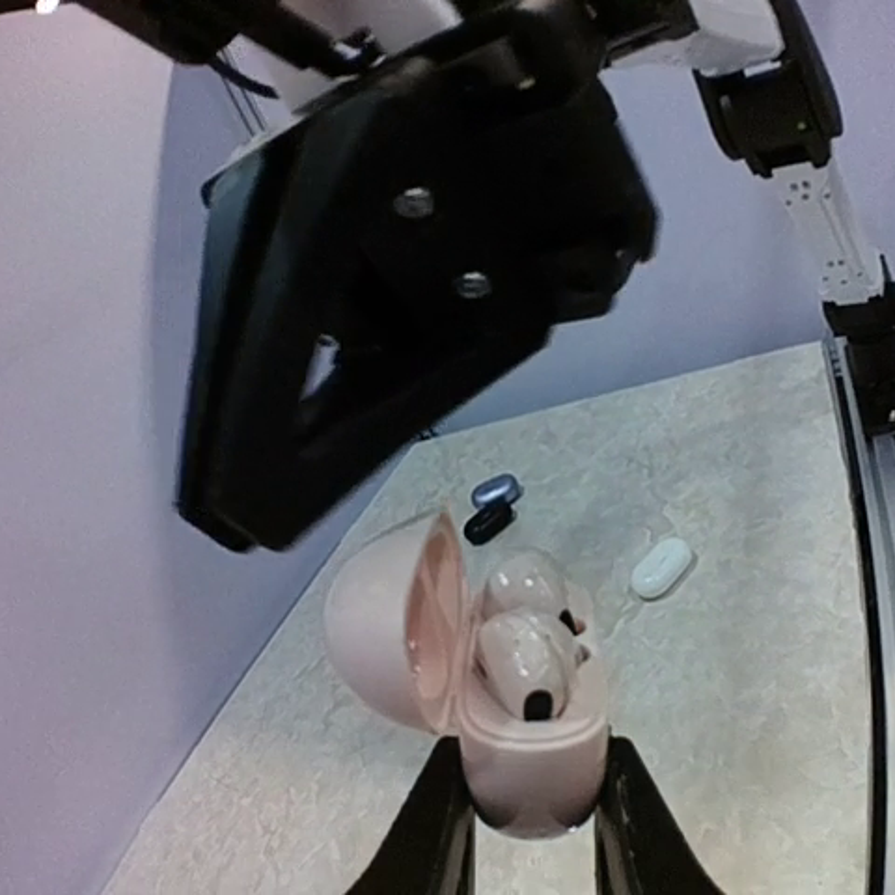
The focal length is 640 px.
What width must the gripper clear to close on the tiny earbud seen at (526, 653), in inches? 0.5 in
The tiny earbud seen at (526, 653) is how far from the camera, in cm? 8.0 cm
